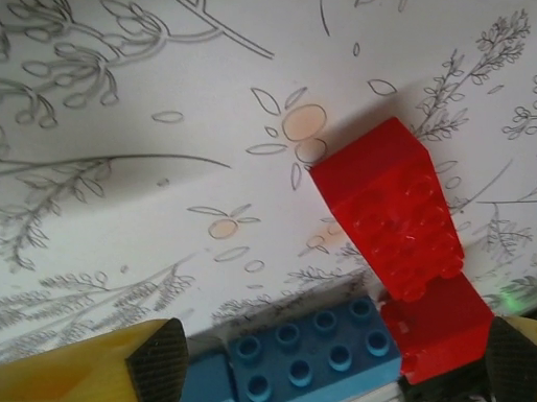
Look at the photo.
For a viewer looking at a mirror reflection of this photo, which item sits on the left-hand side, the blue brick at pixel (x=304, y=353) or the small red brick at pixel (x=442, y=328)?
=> the small red brick
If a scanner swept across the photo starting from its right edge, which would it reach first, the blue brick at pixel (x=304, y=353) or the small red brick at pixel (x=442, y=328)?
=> the small red brick
